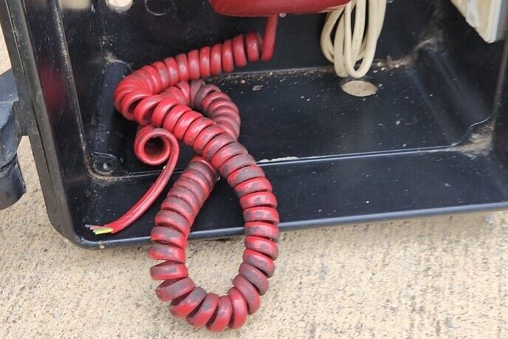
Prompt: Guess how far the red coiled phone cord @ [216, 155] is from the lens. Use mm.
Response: ~432 millimetres

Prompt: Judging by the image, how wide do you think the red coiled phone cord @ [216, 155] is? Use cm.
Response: ~6.9 centimetres

